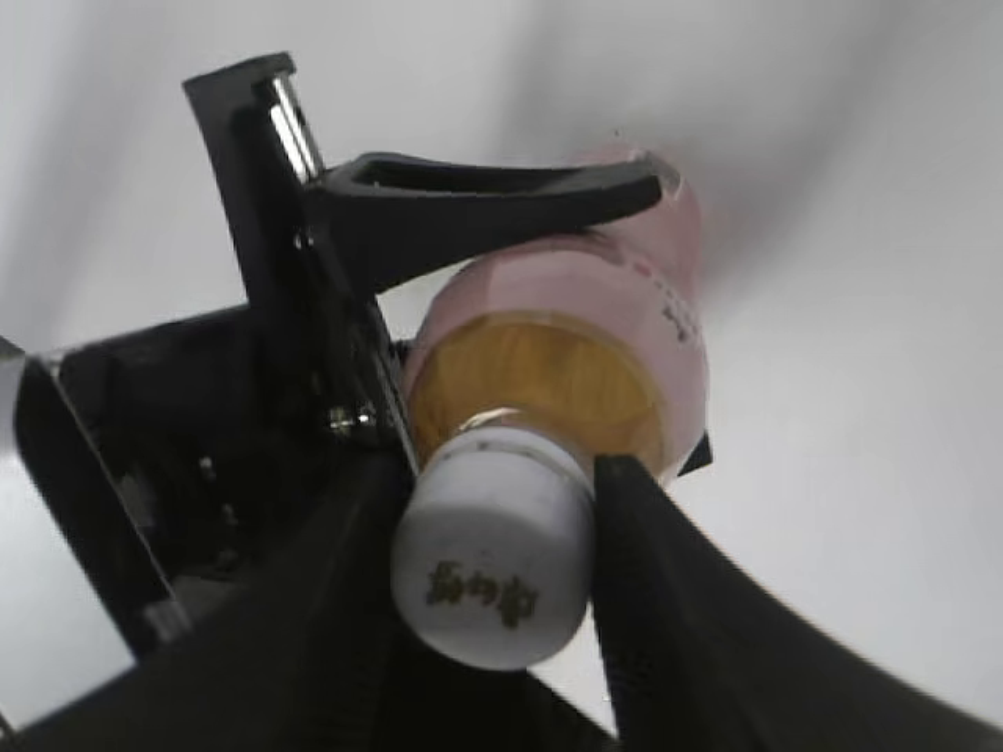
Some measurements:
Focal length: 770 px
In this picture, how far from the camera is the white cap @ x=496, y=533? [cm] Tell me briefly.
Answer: The camera is separated from the white cap @ x=496, y=533 by 9.7 cm.
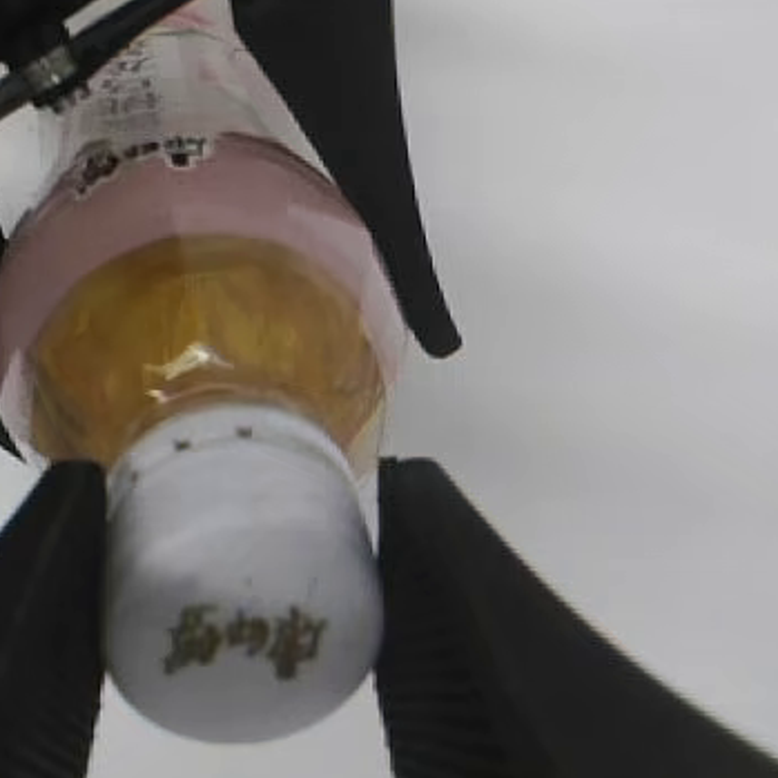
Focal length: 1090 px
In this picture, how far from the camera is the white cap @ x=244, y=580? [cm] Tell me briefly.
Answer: The camera is separated from the white cap @ x=244, y=580 by 9.8 cm.
